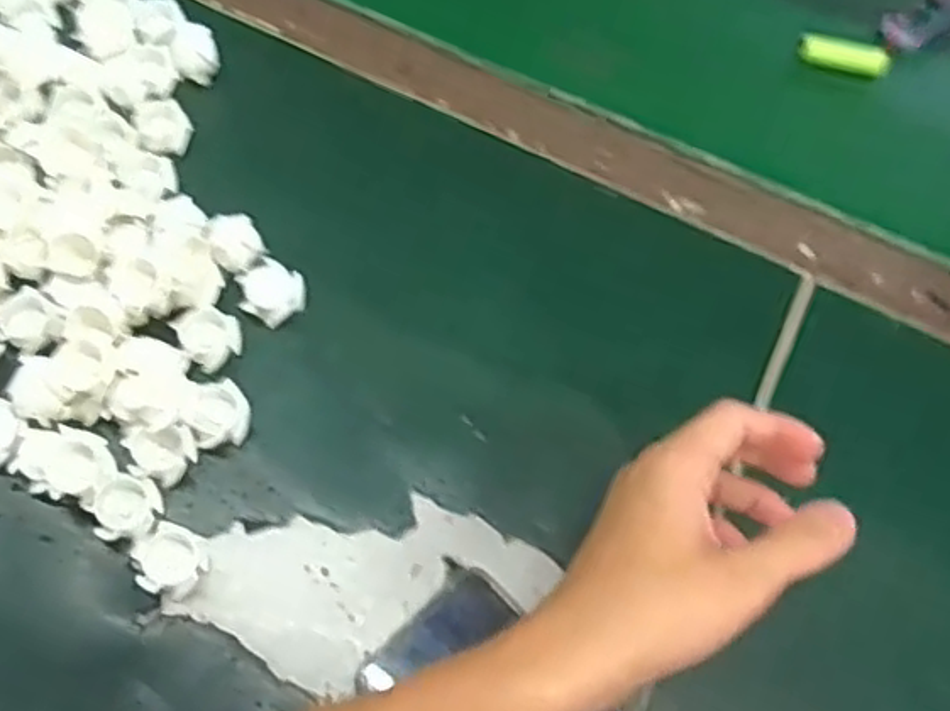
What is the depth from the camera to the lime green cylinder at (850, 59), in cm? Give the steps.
Opposite edges: (797, 48), (891, 66)
Physical size across the view ≈ 5.9 cm
Apparent size = sqrt((891 - 797)^2 + (66 - 48)^2) = 96 px
Focal length ≈ 940 px
Distance = focal length * physical size / apparent size = 940 * 5.9 / 96 = 57.8 cm
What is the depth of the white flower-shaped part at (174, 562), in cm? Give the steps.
Opposite edges: (135, 540), (199, 582)
Physical size across the view ≈ 3.5 cm
Apparent size = sqrt((199 - 135)^2 + (582 - 540)^2) = 77 px
Distance = focal length * physical size / apparent size = 940 * 3.5 / 77 = 42.7 cm
